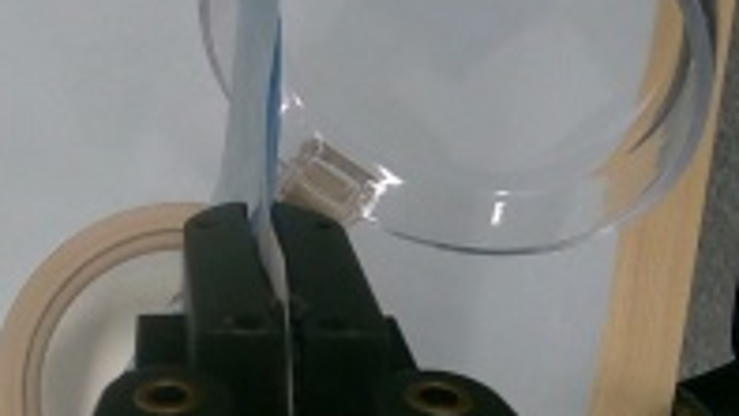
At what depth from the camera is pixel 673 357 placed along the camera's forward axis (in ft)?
1.076

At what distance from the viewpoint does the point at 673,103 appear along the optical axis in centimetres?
12.9

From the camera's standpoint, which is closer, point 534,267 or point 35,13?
point 35,13

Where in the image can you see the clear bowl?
[512,50]

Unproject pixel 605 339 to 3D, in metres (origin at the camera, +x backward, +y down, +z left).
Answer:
(-0.314, 0.048, -0.083)

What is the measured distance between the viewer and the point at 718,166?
47.96 inches

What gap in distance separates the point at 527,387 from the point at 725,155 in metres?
1.030

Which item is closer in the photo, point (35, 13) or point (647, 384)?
point (35, 13)

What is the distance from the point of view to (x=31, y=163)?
0.827ft

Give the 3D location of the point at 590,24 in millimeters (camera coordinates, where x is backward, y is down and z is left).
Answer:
(-348, -70, -82)

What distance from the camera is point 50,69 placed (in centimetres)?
26.4

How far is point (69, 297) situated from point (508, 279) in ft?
0.595

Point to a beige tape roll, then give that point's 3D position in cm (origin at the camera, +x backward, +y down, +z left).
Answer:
[39, 350], at (-15.1, 2.8, 6.5)

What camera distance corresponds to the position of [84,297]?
0.162 meters

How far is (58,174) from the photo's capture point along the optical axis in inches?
10.00

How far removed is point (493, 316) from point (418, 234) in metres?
0.143

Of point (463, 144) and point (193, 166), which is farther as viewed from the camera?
point (463, 144)

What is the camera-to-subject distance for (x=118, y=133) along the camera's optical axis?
26.6cm

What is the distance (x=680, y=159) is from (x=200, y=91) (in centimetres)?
18.6
